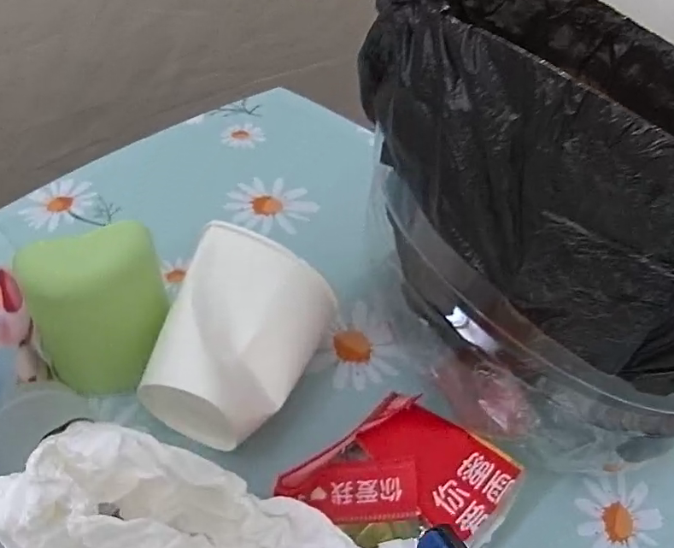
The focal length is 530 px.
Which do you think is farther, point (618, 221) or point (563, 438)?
point (563, 438)

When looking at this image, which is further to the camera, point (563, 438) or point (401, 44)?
point (563, 438)

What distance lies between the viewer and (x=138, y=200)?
0.37 metres

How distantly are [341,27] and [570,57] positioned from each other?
24.20 inches

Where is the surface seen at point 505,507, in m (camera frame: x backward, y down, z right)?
(-0.212, 0.098, 0.081)

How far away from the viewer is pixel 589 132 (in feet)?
0.44

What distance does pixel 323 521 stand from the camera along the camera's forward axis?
0.18m

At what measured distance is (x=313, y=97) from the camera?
2.930ft

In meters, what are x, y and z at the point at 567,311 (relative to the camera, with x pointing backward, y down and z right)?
(-0.165, 0.009, 0.078)

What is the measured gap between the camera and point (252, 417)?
8.69 inches

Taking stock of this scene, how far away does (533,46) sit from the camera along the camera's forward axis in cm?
30.8

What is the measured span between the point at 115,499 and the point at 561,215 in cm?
16.8

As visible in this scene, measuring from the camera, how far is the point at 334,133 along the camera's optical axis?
458mm

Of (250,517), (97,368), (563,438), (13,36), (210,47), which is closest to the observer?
(250,517)

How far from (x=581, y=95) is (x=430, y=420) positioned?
169 millimetres

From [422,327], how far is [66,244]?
18.1cm

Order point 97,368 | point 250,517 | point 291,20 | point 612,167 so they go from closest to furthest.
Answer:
point 612,167, point 250,517, point 97,368, point 291,20

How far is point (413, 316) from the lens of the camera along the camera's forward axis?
11.26 inches

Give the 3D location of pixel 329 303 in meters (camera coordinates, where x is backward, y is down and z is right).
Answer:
(-0.261, 0.014, -0.004)

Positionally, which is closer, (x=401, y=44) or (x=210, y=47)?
(x=401, y=44)

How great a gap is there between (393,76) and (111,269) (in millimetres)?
141

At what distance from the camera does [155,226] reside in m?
0.35

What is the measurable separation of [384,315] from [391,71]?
0.16 m
